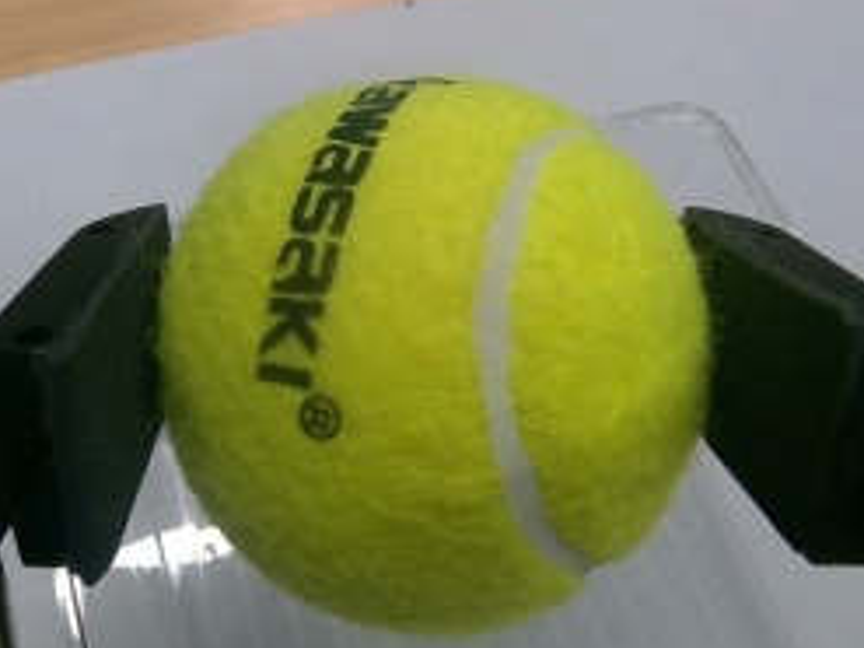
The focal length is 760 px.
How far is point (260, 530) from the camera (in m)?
0.088
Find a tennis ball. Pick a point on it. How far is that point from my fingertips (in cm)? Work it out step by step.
Where the fingertips would meet: pixel (408, 293), depth ≈ 10.8 cm
Tennis ball: pixel (432, 338), depth ≈ 7.7 cm
Ahead = object depth - fingertip depth = 7.7 - 10.8 = -3.1 cm
Right of the fingertips ≈ 0.1 cm
Down from the fingertips ≈ 0.6 cm
Distance = sqrt(ahead^2 + right^2 + down^2) = sqrt((-3.1)^2 + 0.1^2 + 0.6^2) = 3.2 cm
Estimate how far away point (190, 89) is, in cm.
27.0
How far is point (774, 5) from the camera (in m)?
0.299
